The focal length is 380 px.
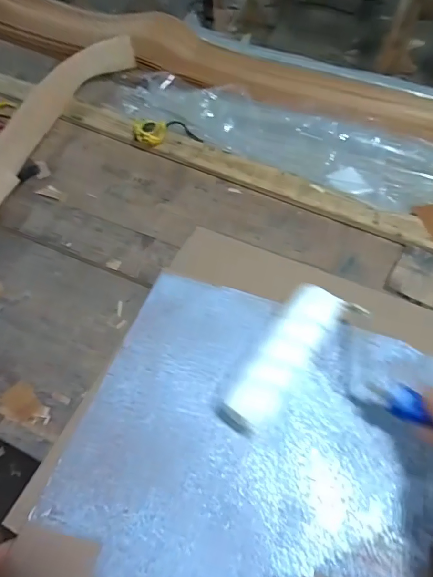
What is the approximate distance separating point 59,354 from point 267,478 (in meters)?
0.404

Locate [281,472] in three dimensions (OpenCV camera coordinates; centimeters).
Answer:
(9.0, 25.5, 52.7)

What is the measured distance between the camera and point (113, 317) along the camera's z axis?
2.324ft

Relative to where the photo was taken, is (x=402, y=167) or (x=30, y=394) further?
(x=402, y=167)

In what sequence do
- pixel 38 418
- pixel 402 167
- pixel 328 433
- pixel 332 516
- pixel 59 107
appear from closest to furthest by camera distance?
pixel 332 516 → pixel 328 433 → pixel 38 418 → pixel 402 167 → pixel 59 107

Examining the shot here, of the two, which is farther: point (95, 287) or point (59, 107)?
point (59, 107)

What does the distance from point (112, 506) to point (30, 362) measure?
0.968ft

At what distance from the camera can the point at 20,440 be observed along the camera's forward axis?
1.906 feet

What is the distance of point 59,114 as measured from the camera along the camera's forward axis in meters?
1.014

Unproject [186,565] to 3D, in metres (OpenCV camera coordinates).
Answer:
(-0.038, 0.350, 0.480)

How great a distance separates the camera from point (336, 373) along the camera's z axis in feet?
1.937

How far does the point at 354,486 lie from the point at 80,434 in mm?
396

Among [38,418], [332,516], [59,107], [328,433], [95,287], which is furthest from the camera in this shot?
[59,107]

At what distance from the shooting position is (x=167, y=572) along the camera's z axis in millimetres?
476

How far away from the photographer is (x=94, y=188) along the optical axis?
880mm

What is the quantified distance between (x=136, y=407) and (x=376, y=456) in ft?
1.165

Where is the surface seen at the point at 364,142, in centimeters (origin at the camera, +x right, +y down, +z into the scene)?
(35.1, -34.5, 90.1)

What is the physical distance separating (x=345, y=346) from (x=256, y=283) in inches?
8.07

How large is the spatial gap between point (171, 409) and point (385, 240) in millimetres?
550

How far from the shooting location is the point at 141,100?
105.1 cm

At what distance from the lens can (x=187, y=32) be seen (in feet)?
3.533

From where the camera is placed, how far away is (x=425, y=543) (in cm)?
47.8

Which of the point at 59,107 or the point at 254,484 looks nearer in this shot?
the point at 254,484
